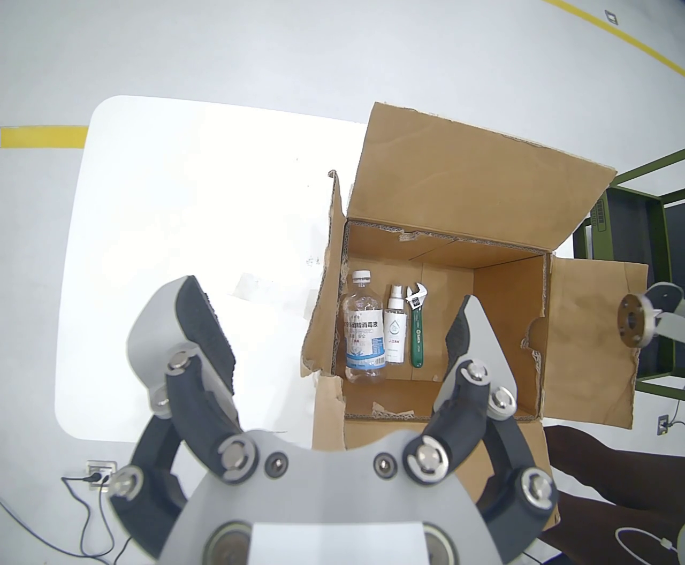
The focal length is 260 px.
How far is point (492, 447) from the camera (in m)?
0.08
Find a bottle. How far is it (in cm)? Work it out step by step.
Position in the image: (362, 306)
Endpoints: (360, 270), (366, 381)
Size in pixels = sqrt((366 - 360)**2 + (381 - 270)**2) = 111 px
True size ~ 17.7 cm
Distance = focal length * true size / size in pixels = 260 * 17.7 / 111 = 41.5 cm
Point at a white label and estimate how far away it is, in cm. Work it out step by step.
Position in the image: (365, 350)
Endpoints: (363, 311), (366, 369)
Size in pixels = sqrt((366 - 363)**2 + (369 - 311)**2) = 58 px
True size ~ 8.9 cm
Distance = focal length * true size / size in pixels = 260 * 8.9 / 58 = 39.9 cm
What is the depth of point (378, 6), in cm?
123.0
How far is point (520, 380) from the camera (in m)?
0.36
